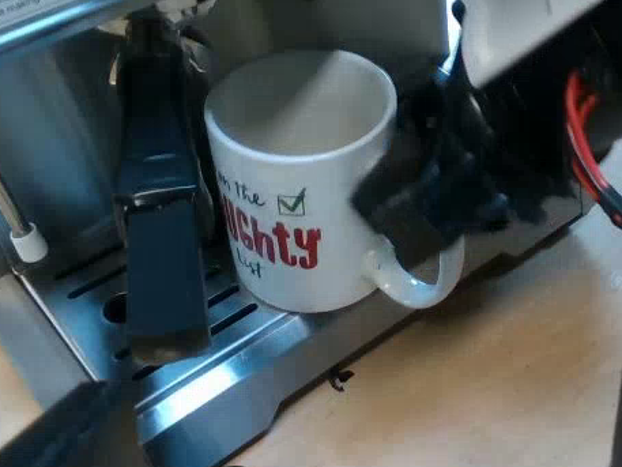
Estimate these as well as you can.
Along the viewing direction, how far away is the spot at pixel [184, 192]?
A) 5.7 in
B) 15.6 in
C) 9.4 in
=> C) 9.4 in
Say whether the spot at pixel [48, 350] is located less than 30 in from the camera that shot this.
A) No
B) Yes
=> B) Yes
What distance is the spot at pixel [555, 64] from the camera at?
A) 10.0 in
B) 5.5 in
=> A) 10.0 in
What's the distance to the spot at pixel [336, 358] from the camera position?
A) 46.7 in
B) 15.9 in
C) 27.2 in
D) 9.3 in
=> B) 15.9 in
